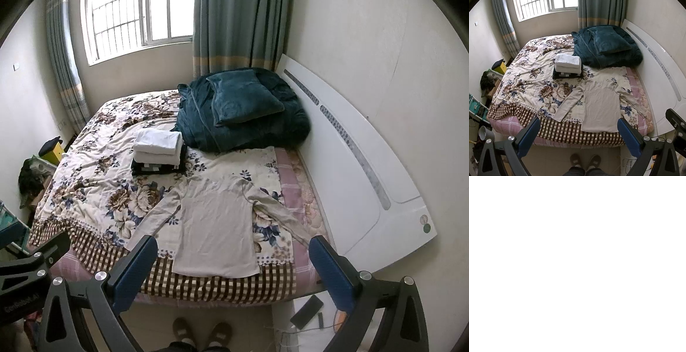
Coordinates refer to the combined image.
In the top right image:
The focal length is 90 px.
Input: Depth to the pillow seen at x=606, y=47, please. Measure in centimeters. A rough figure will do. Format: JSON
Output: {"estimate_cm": 90}
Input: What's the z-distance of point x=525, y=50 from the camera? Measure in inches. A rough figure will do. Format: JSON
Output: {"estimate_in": 54}
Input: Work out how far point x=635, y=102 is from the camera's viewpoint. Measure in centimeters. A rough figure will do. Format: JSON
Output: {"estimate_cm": 73}
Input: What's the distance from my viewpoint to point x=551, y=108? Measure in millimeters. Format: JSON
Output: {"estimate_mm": 733}
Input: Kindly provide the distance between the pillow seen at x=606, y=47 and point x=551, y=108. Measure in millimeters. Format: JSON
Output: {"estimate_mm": 822}
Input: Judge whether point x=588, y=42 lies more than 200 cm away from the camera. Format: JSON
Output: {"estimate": false}
